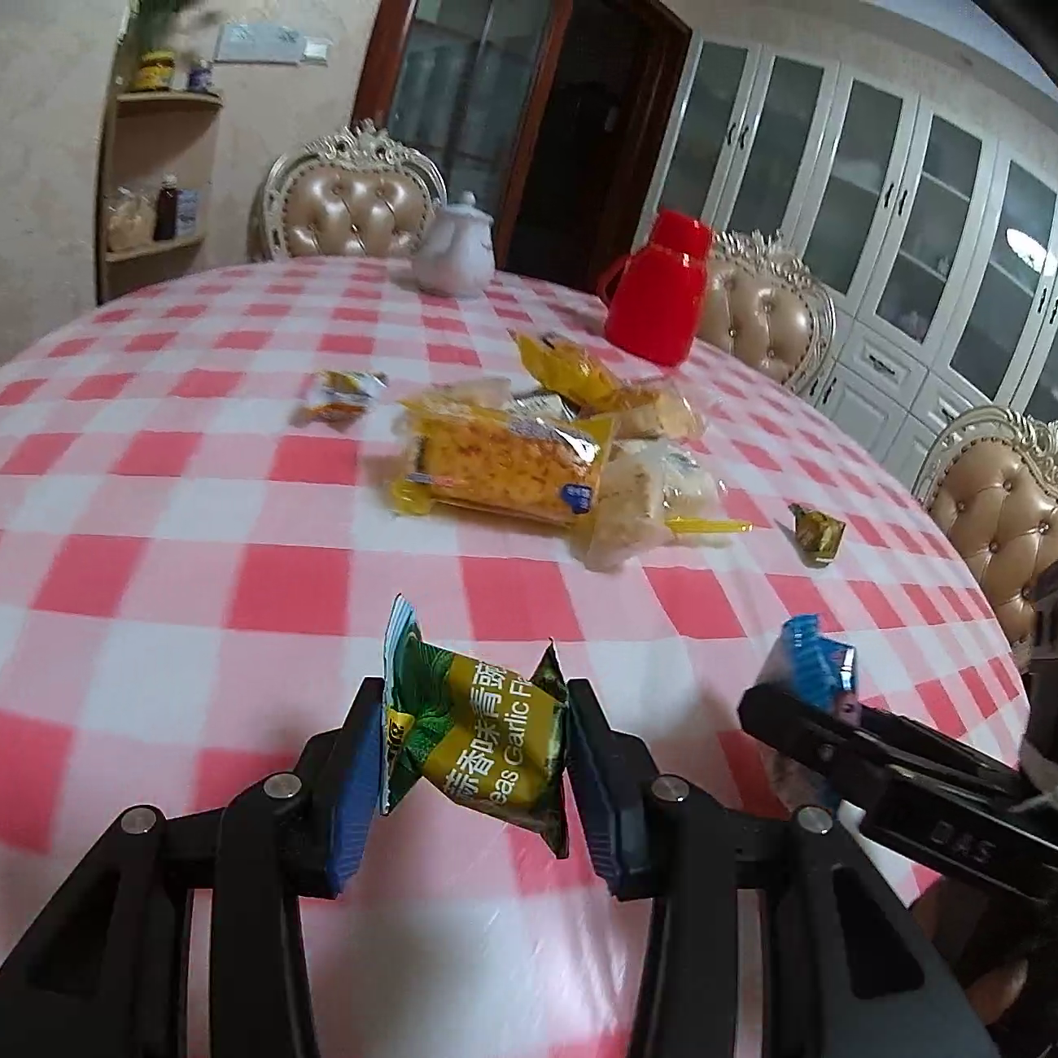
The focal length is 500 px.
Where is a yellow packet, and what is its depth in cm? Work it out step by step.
Location: (538, 468)
Edge pixels: (405, 456), (601, 472)
Span in the image = √((601 − 405)² + (472 − 456)²) = 197 px
Physical span ≈ 10.9 cm
Distance from the camera = focal length × physical span / span in the image = 500 × 10.9 / 197 = 27.7 cm
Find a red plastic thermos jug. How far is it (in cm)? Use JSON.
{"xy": [655, 306], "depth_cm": 60.5}
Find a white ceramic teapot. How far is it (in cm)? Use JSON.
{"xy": [456, 259], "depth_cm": 61.3}
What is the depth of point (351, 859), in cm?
7.0
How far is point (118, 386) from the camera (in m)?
0.33
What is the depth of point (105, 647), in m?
0.17
